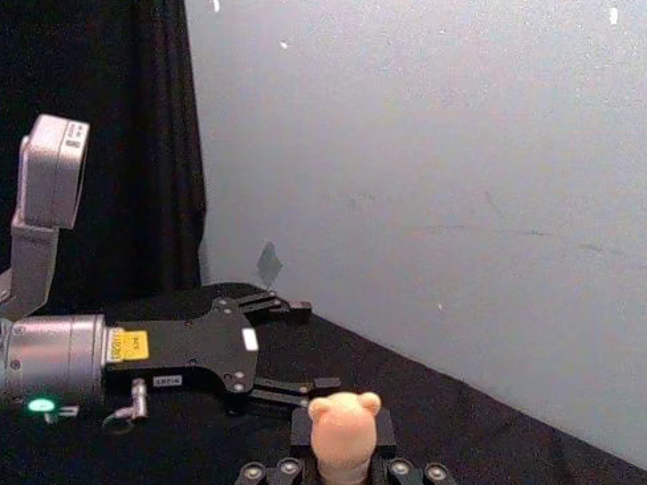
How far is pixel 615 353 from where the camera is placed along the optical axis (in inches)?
17.46

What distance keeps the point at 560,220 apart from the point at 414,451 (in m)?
0.241

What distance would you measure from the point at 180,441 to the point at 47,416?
0.512 feet

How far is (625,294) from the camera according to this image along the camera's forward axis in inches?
16.99

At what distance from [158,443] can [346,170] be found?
0.384m

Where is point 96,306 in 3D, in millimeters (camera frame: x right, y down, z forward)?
(-415, 118, 942)

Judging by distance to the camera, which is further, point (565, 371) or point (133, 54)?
point (133, 54)

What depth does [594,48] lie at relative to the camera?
423 mm

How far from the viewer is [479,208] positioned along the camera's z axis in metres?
0.526

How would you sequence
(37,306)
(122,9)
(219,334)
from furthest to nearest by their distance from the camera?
(122,9)
(219,334)
(37,306)

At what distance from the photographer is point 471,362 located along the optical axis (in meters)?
0.561

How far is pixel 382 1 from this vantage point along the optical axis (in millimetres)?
580

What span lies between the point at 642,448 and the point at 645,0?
359mm

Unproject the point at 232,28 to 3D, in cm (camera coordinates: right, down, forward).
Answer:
(-14.0, -33.0, 81.0)

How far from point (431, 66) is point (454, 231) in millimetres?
172

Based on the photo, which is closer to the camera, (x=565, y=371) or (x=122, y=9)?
(x=565, y=371)

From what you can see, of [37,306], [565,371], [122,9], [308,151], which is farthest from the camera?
[122,9]

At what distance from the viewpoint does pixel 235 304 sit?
383mm

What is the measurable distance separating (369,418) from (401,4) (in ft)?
1.723

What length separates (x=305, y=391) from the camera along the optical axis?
331 millimetres

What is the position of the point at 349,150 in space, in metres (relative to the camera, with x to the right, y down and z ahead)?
(0.032, -0.114, 0.655)

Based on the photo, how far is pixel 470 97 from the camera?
51.5 centimetres

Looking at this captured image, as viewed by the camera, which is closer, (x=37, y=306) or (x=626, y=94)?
(x=37, y=306)
